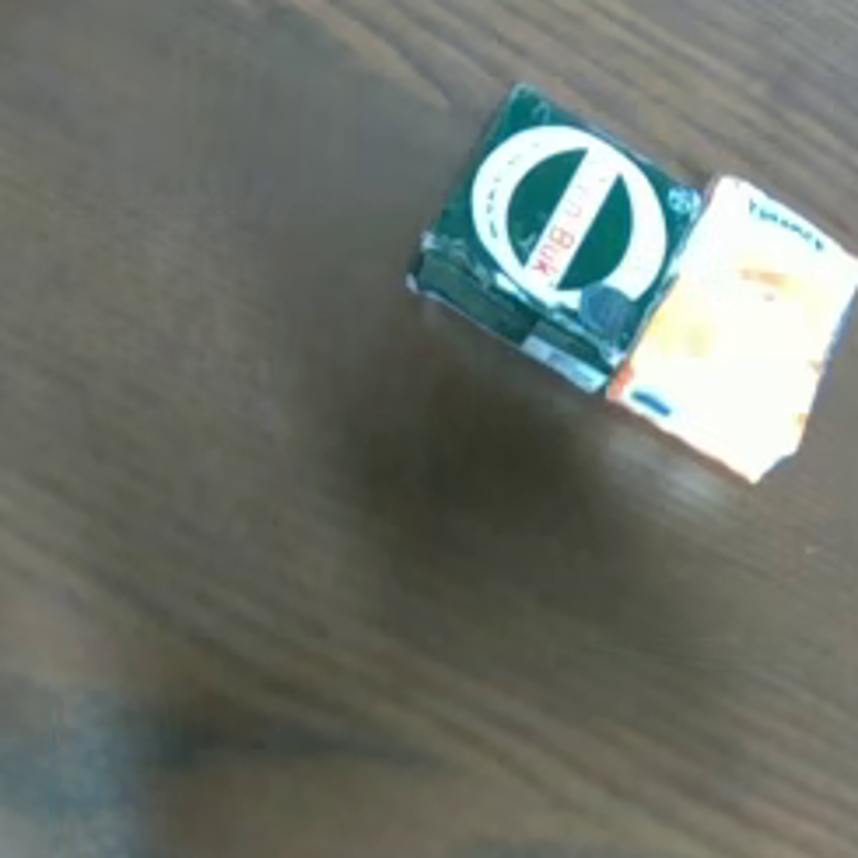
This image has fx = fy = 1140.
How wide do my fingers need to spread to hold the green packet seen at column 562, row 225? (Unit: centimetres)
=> roughly 6.0 cm
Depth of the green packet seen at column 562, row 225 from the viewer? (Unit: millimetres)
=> roughly 307 mm
